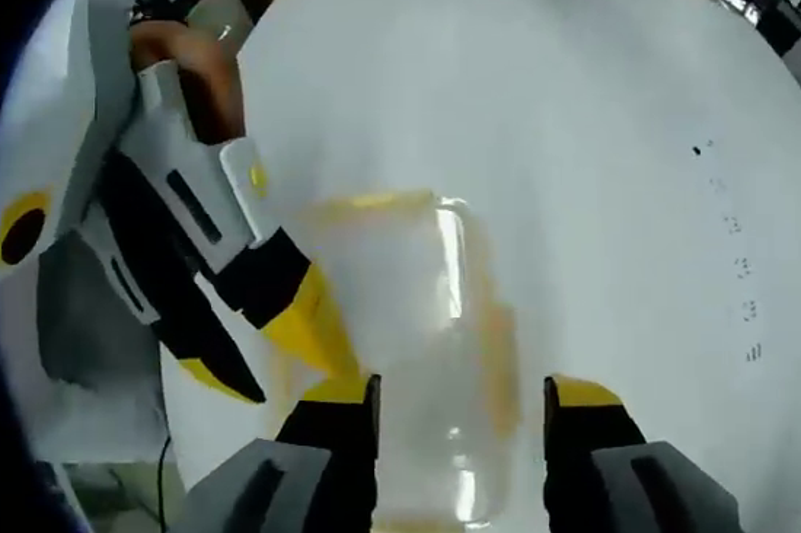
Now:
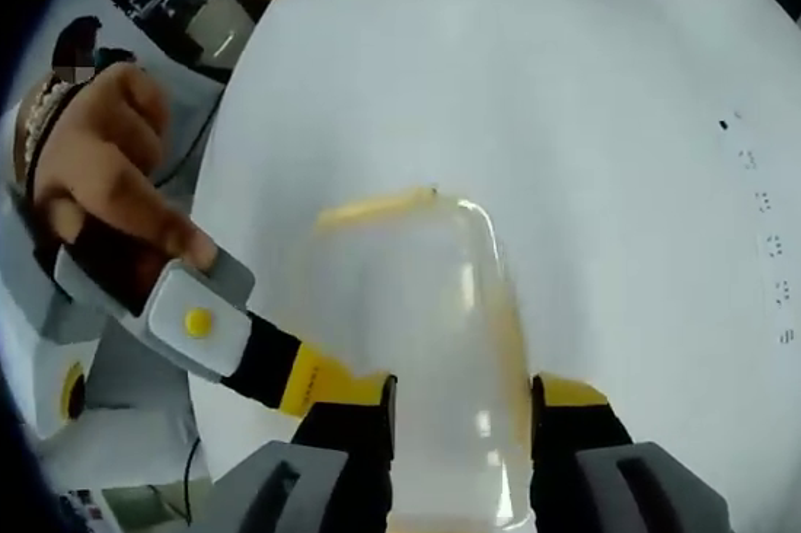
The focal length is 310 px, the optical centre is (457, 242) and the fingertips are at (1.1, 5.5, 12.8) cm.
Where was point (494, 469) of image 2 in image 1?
[475, 469]
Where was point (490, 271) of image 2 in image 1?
[477, 272]
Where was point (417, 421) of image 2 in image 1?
[401, 420]
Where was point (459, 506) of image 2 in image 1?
[441, 504]
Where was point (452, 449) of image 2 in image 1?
[435, 448]
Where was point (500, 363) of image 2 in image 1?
[483, 363]
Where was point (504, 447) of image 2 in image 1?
[486, 447]
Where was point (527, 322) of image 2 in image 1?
[510, 323]
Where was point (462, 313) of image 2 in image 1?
[448, 312]
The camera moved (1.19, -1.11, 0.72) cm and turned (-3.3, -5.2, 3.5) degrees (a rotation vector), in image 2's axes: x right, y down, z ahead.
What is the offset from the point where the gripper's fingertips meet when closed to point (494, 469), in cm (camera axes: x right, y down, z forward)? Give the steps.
Match in image 1: (475, 469)
Lens distortion: too large to triangulate
Depth by eye ~ 16.6 cm
Right of the camera ~ 2.5 cm
Down from the camera ~ 15.3 cm
From the fingertips = (right, down, depth) - fingertips = (2.5, 15.3, 16.6) - (1.1, 5.5, 12.8) = (1.4, 9.8, 3.8) cm
Between the fingers? no
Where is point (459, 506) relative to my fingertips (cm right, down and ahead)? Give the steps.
Match in image 1: (441, 504)
Lens distortion: too large to triangulate
Depth by eye ~ 16.1 cm
Right of the camera ~ 0.2 cm
Down from the camera ~ 18.9 cm
From the fingertips = (right, down, depth) - fingertips = (0.2, 18.9, 16.1) - (1.1, 5.5, 12.8) = (-0.9, 13.4, 3.3) cm
Between the fingers? no
